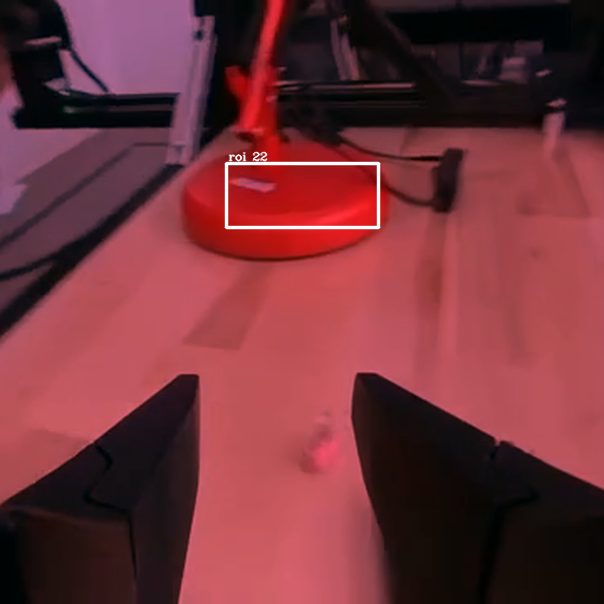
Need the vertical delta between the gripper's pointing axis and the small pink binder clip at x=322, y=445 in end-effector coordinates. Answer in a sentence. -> According to the wrist camera, the small pink binder clip at x=322, y=445 sits relative to the claw's center line at 71 mm down.
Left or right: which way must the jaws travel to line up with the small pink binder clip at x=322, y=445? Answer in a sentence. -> To reach the small pink binder clip at x=322, y=445, the hand has to go right.
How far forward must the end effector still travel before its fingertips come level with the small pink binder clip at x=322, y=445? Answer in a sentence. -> The gripper's remaining advance to be level with the small pink binder clip at x=322, y=445 is 83 mm.
